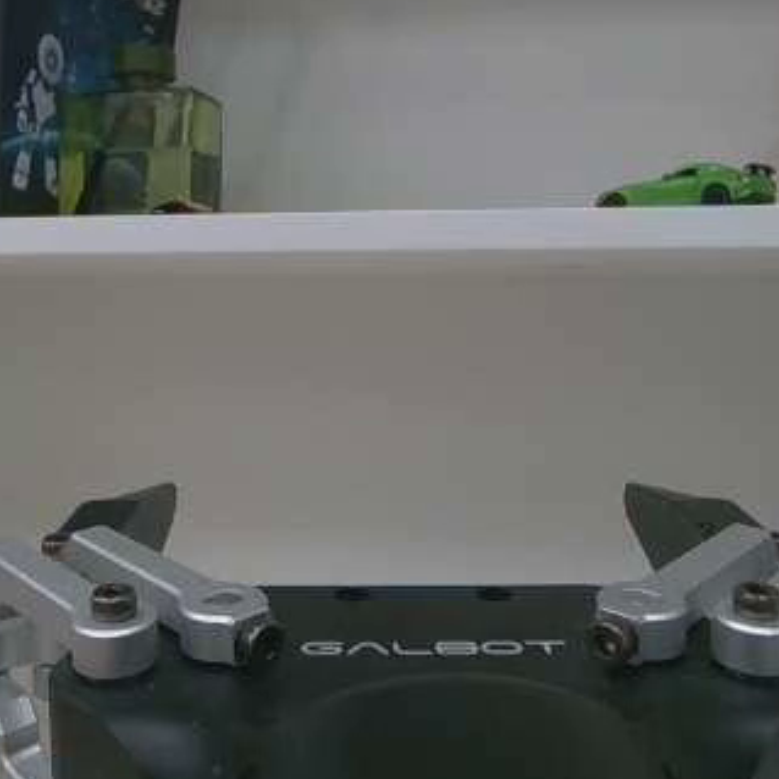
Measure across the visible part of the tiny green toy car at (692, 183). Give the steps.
True size ~ 6.4 cm
Edge pixels: (628, 184), (774, 182)
Size in pixels = sqrt((774 - 628)**2 + (184 - 182)**2) = 146 px
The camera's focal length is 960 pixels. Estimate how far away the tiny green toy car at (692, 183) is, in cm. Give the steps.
Distance from the camera = focal length * true size / size in pixels = 960 * 6.4 / 146 = 42.1 cm
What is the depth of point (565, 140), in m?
0.647
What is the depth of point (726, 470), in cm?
62.2
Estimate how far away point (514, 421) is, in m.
0.648
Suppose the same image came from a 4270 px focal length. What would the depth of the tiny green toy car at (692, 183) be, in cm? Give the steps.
Distance from the camera = focal length * true size / size in pixels = 4270 * 6.4 / 146 = 187.2 cm
